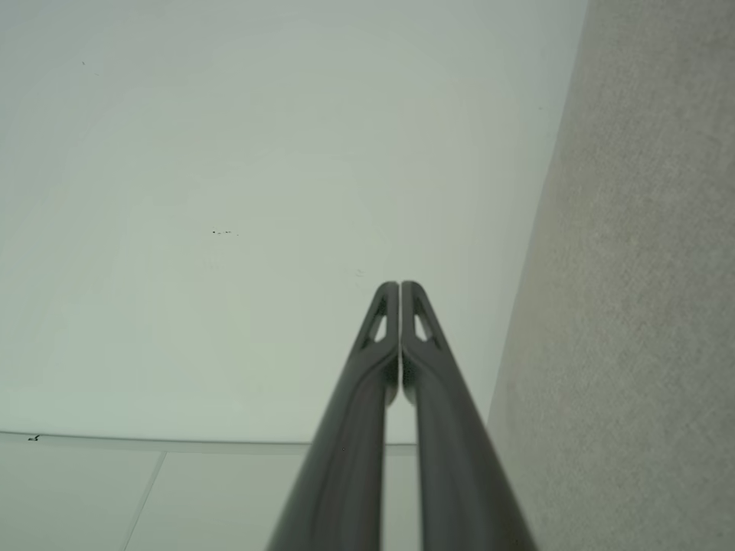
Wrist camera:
- Any idea how far point (x=321, y=255) is from point (x=682, y=284) in centimeters?
= 58.6
- What's the depth of point (x=625, y=170) in this frame in centimeters?
= 21.8
- Estimate the true distance between point (x=633, y=242) and point (x=639, y=144). Give it in centimeters.
= 5.7
